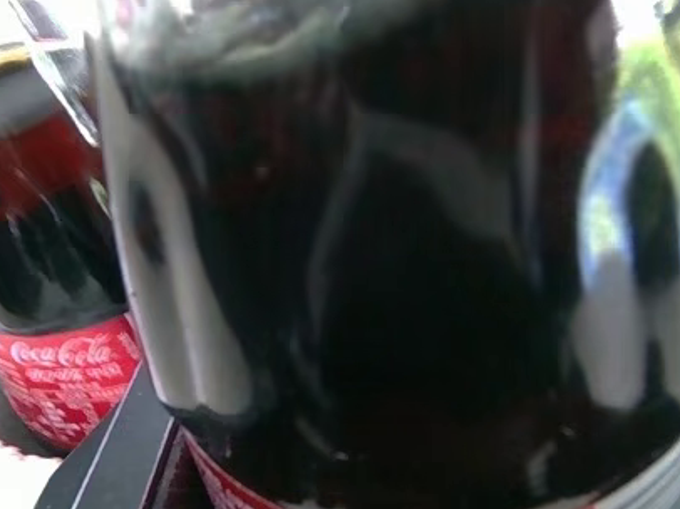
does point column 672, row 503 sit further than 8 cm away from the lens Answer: nope
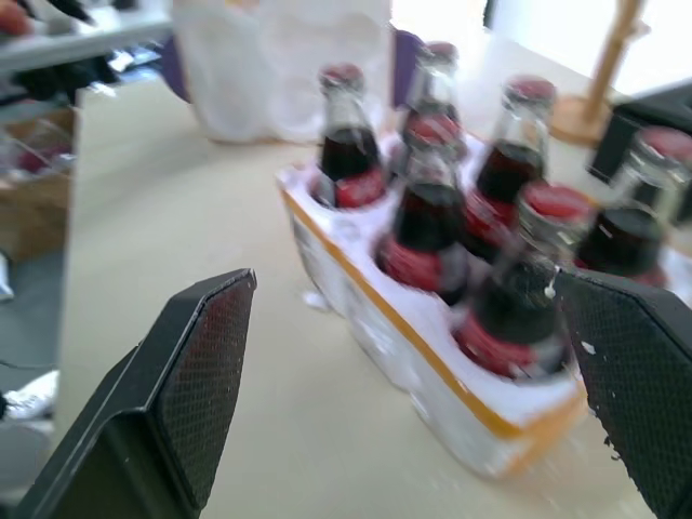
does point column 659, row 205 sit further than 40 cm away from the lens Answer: nope
